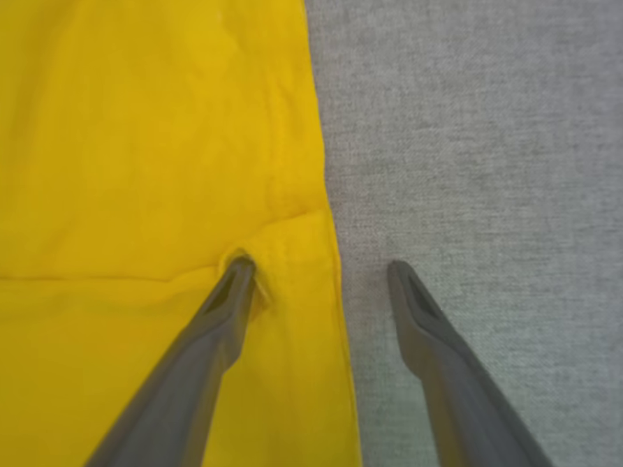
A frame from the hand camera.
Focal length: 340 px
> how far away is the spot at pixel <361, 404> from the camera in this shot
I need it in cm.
10.7
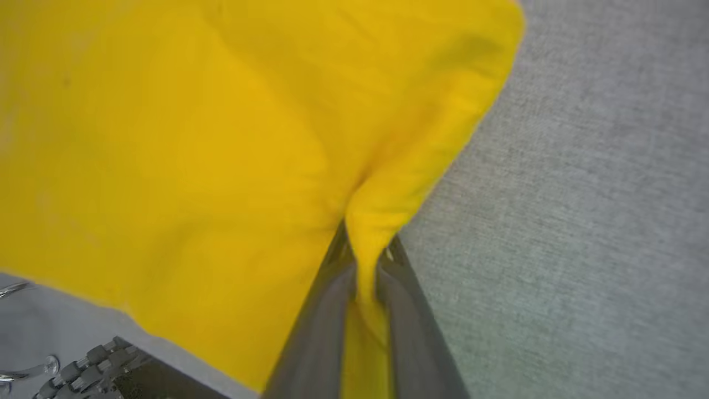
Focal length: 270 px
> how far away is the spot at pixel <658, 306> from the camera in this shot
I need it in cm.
7.9
